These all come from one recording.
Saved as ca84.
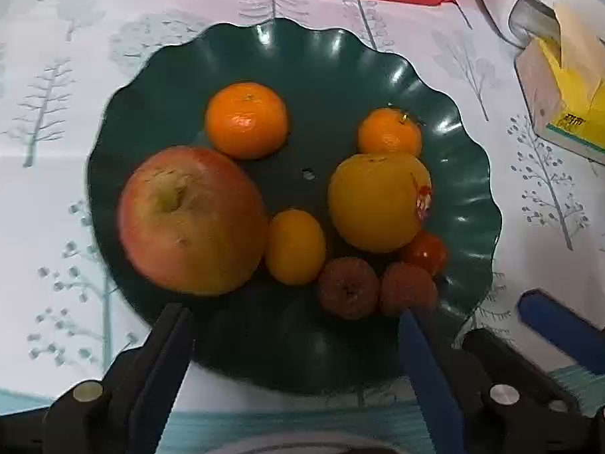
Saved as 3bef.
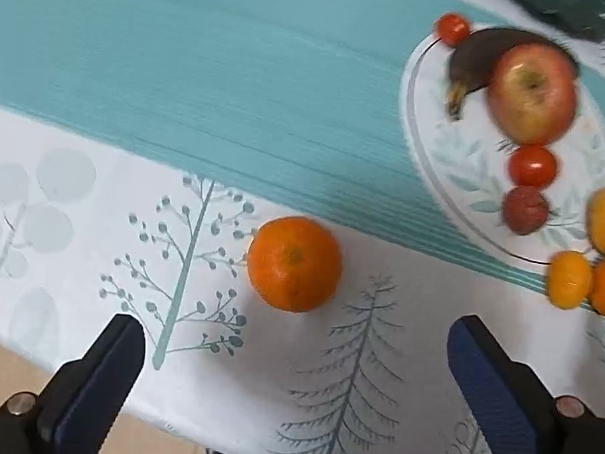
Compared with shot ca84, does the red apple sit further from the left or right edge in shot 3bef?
left
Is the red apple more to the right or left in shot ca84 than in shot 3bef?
left
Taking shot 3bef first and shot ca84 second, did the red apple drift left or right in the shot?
left
